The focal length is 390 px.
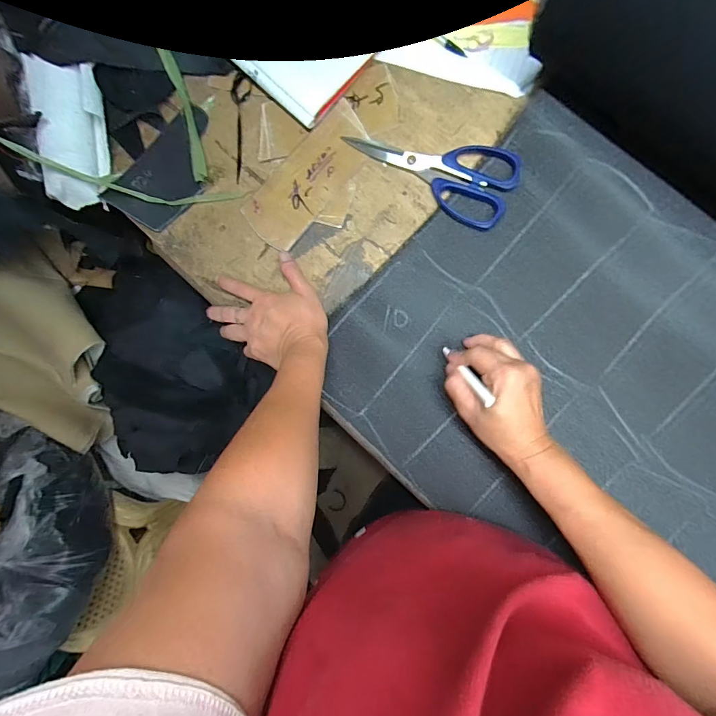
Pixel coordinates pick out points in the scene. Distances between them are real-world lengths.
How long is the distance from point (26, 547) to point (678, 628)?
0.871 m

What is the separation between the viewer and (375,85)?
0.430 m

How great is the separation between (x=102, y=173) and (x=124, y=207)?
4.6 cm

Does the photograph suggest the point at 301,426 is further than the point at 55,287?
No

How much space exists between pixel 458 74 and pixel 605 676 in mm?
509

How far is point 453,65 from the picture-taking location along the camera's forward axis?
0.422 m

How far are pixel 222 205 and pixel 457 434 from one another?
14.36 inches

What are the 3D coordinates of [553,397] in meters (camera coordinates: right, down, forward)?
(0.197, 0.040, 0.398)

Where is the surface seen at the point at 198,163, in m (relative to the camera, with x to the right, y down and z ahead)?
(-0.181, -0.220, 0.446)

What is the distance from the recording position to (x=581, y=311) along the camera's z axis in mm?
396

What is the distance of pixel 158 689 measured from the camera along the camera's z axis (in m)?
0.131

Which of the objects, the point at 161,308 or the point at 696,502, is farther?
the point at 161,308

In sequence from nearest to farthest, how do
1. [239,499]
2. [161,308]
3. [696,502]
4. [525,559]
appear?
[239,499]
[525,559]
[696,502]
[161,308]

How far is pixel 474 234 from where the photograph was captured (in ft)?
1.352

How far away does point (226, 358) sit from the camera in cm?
61.7

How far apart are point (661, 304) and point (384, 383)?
27.8cm

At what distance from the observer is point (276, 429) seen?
280mm

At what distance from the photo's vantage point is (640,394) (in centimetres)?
38.7

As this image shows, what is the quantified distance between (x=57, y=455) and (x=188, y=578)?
735 millimetres

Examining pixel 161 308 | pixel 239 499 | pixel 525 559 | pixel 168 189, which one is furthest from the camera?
pixel 161 308

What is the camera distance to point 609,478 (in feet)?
1.278

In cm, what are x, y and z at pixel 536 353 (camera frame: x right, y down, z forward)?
(18.1, -0.5, 40.0)

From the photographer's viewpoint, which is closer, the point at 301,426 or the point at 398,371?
the point at 301,426
